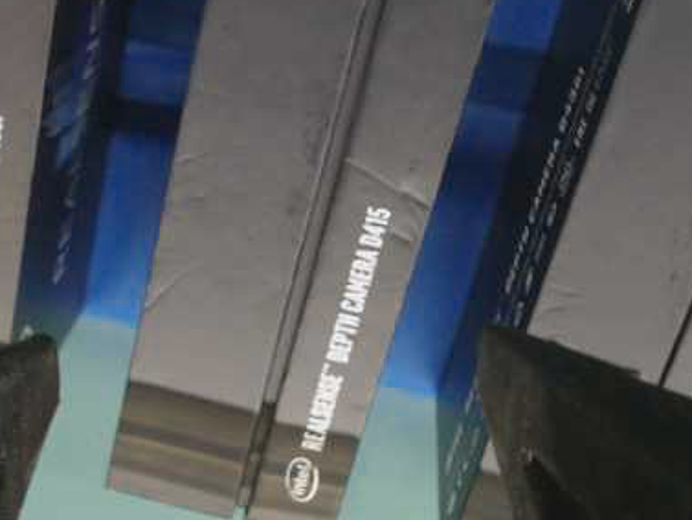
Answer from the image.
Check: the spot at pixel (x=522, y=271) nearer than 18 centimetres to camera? no
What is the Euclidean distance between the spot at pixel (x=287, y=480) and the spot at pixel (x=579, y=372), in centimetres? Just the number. 14.6
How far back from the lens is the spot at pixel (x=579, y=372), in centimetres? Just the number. 13.2
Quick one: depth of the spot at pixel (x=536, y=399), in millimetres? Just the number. 134
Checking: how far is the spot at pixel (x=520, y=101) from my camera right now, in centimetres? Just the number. 33.3
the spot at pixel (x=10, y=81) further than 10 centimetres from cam yes
